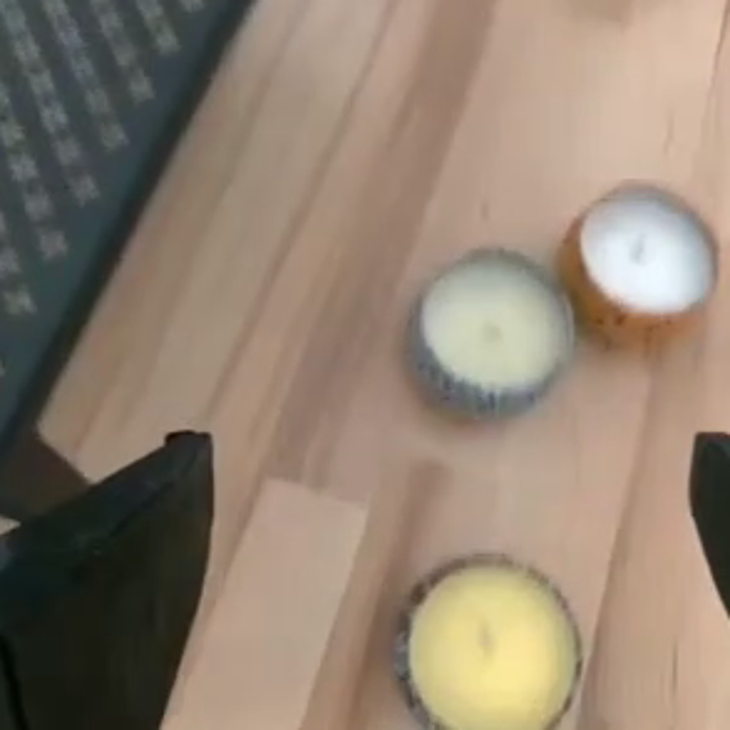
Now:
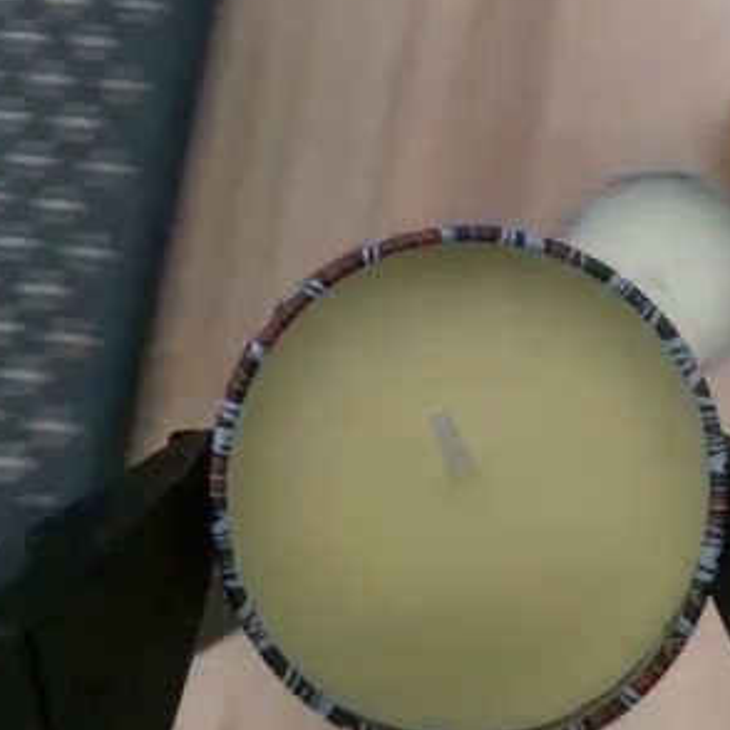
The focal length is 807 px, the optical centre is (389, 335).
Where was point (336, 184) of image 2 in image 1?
[257, 224]
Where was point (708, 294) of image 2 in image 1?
[532, 346]
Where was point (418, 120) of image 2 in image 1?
[332, 192]
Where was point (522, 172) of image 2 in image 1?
[405, 247]
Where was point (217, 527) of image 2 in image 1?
on the gripper
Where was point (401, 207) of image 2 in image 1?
[306, 251]
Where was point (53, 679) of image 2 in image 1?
on the gripper
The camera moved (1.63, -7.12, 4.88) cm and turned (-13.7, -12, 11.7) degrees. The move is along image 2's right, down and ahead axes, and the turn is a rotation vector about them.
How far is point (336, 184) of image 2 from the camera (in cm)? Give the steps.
Same point in image 1: (257, 224)
Lens distortion: small
Corrected for the turn = (257, 224) rotated by (13.7, 12, -11.7) degrees = (383, 34)
Parallax in y = 34 - 184 = -150 px
Pixels from centre = 34 - 335 = -301 px
Depth = (focal length * move down - pixels from centre * move ahead) / parallax = (807 * (-7.12) - (-301) * 4.88) / (-150) = (-5745.84 - (-1468.88)) / (-150) = -4276.96 / (-150) = 28.5 cm
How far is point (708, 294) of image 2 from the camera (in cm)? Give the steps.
Same point in image 1: (532, 346)
Lens distortion: small
Corrected for the turn = (532, 346) rotated by (13.7, 12, -11.7) degrees = (701, 94)
Parallax in y = 94 - 294 = -200 px
Pixels from centre = 94 - 335 = -241 px
Depth = (focal length * move down - pixels from centre * move ahead) / parallax = (807 * (-7.12) - (-241) * 4.88) / (-200) = (-5745.84 - (-1176.08)) / (-200) = -4569.76 / (-200) = 22.8 cm
